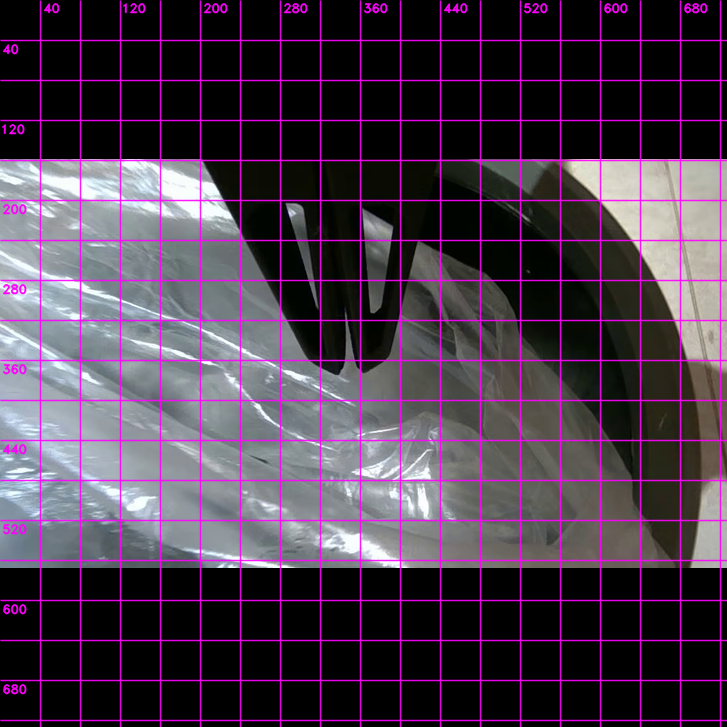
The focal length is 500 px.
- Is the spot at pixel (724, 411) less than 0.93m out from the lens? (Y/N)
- Y
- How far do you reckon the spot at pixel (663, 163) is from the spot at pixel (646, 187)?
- Somewhere around 0.030m.
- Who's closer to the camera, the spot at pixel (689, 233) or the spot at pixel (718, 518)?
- The spot at pixel (718, 518) is closer to the camera.
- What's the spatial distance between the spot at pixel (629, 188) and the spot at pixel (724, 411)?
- Straight line: 0.217m.
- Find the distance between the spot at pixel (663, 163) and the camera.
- Around 0.443m.
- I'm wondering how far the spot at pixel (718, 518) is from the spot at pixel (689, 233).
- ~0.239m
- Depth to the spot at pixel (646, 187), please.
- Maybe 0.442m.
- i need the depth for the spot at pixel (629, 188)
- Depth: 0.447m.
